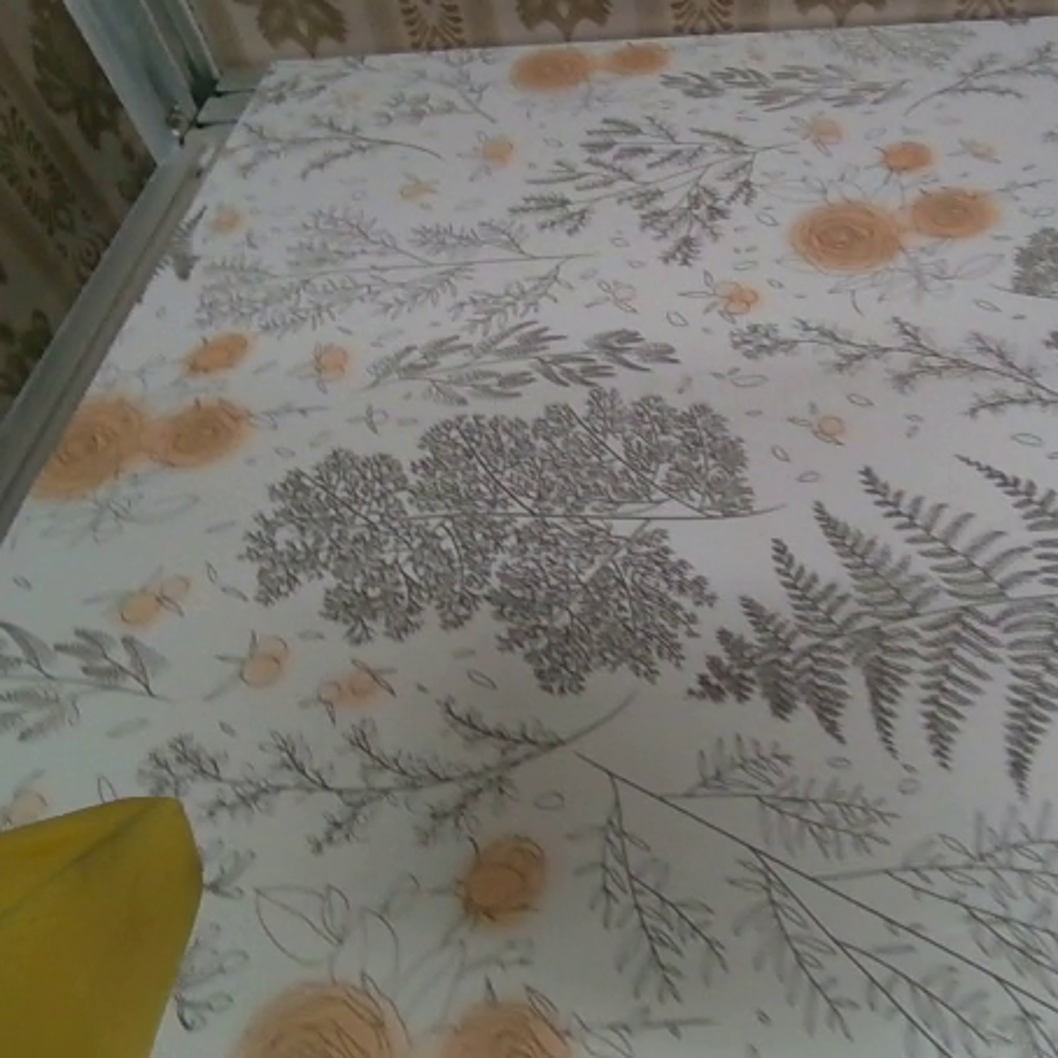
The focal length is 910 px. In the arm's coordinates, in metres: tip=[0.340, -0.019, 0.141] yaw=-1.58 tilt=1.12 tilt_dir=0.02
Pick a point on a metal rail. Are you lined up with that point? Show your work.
Metal rail: pixel (40, 406)
Going straight down, the gripper lands at: (686, 1025)
Gap right in the picture ≈ -0.247 m
Gap up in the picture ≈ 0.223 m
Picture right, in the arm's axes = (cos(yaw), sin(yaw)) = (cos(-1.58), sin(-1.58)) = (-0.009, -1.000)
Picture up, in the arm's axes = (-sin(yaw), cos(yaw)) = (1.000, -0.009)
Move = gap right × picture right + gap up × picture up = -0.247 × (-0.009, -1.000) + 0.223 × (1.000, -0.009) = (0.225, 0.245) m
Goal = tip + move = (0.340, -0.019) + (0.225, 0.245) = (0.565, 0.226) m
Length of the move = √(0.225² + 0.245²) = 0.333 m
Lined up (within 0.02 m)? 0.333 ≥ 0.02, so no
